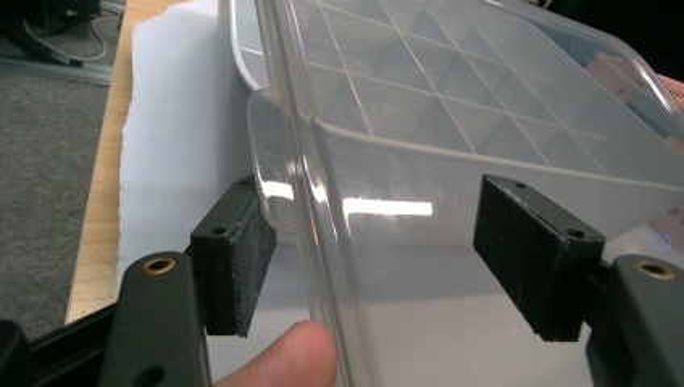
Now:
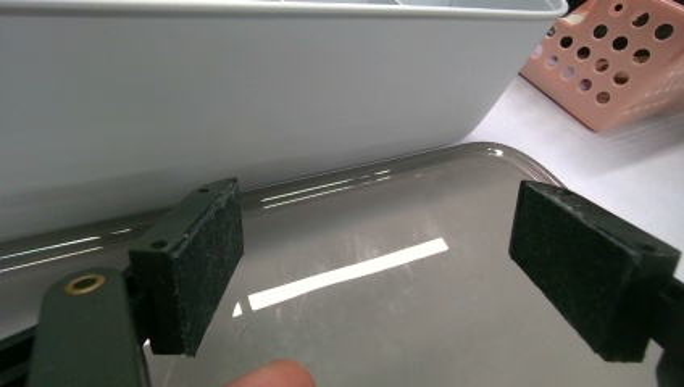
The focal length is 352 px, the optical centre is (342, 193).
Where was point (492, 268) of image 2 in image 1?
hidden
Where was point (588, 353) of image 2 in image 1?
out of view
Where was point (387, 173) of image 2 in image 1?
hidden
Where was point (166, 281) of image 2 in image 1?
on the gripper
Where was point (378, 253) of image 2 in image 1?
hidden
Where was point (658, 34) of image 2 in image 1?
out of view
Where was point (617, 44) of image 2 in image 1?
out of view
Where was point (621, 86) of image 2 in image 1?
out of view
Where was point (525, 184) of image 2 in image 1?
on the gripper
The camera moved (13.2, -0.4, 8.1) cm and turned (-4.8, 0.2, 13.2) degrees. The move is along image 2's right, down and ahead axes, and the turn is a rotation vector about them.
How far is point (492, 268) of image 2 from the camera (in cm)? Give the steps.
In image 1: hidden, so can't triangulate
Depth by eye: about 15.0 cm
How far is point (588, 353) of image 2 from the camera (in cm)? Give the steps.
In image 1: out of view, so can't triangulate
Depth by eye: about 12.9 cm
